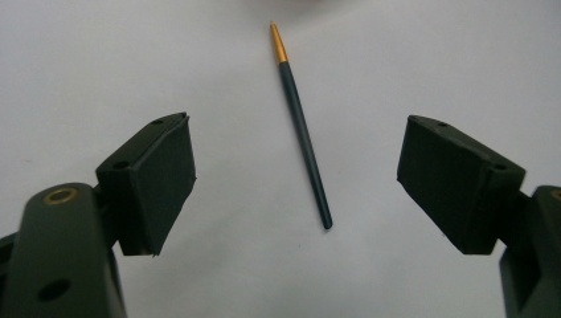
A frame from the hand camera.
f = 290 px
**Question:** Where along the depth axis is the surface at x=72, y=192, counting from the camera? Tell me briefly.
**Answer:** 7 centimetres or so.

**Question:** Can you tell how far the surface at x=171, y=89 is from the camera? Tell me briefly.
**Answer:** Roughly 18 centimetres from the viewpoint.

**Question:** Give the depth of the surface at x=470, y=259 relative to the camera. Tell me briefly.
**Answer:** Looks like 16 centimetres.

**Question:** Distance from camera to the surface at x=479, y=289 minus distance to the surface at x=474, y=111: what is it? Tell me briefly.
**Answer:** Close to -5 centimetres.

